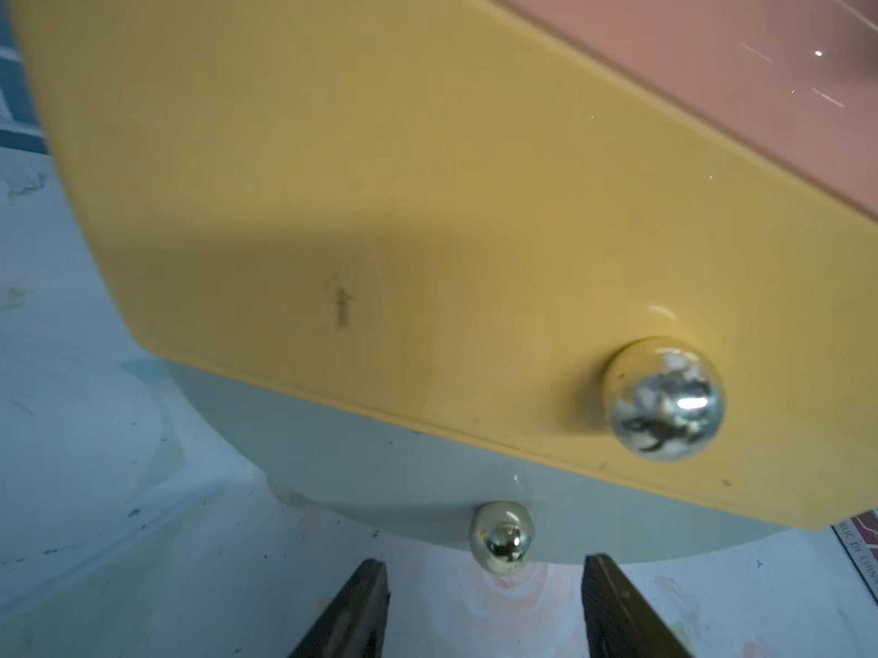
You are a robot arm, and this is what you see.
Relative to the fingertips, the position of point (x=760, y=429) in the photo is higher.
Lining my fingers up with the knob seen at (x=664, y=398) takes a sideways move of 3.0 cm right.
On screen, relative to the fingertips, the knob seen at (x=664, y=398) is higher.
